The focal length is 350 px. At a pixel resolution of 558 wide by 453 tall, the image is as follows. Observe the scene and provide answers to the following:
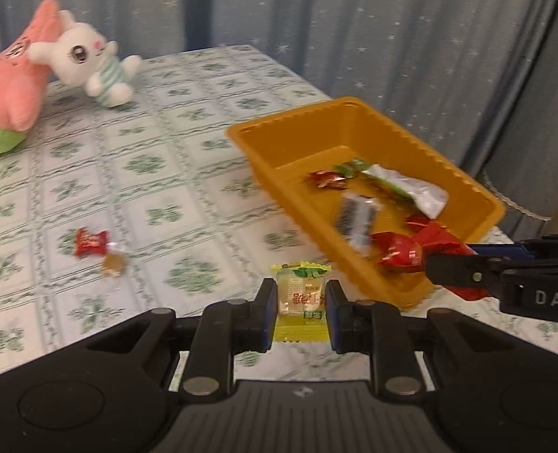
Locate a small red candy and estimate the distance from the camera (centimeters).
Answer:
[91, 242], 31.1 centimeters

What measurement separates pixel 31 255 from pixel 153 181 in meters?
0.172

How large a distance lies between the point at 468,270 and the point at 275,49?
0.851 meters

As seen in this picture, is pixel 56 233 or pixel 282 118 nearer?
pixel 56 233

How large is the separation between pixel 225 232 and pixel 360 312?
0.271 meters

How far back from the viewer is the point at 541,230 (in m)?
1.118

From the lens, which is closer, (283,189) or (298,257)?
(283,189)

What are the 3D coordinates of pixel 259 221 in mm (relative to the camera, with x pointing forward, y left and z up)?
(376, 21, 6)

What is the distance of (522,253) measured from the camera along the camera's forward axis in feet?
0.547

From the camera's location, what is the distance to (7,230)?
12.36 inches

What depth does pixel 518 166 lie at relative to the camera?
101.4cm

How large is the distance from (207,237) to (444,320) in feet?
0.958

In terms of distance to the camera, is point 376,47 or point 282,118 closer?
point 282,118

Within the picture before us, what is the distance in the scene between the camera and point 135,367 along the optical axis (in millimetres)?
66

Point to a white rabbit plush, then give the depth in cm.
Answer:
[89, 63], 41.9 cm

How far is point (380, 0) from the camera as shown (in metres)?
0.739

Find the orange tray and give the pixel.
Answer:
(265, 151)

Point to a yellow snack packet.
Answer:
(298, 298)

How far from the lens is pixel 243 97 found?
1.819ft

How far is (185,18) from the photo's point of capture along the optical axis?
2.244ft

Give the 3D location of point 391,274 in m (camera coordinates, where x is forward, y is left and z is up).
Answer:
(0.337, -0.114, -0.050)

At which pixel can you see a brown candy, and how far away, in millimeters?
(113, 265), 305 millimeters
